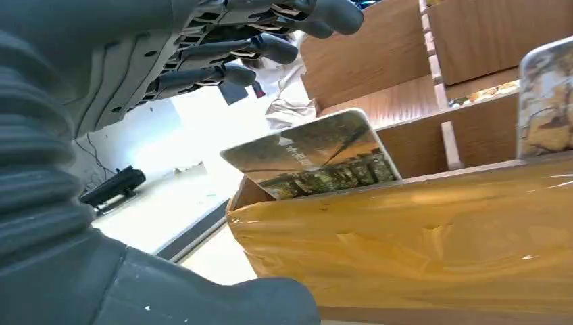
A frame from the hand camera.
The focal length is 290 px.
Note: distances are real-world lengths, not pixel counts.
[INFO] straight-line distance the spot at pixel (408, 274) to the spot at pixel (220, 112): 56 centimetres.
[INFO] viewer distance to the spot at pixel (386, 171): 10 centimetres.
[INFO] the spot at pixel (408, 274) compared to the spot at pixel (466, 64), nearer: The spot at pixel (408, 274).
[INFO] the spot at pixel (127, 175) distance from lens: 75 centimetres.
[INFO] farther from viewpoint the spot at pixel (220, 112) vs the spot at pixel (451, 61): The spot at pixel (220, 112).
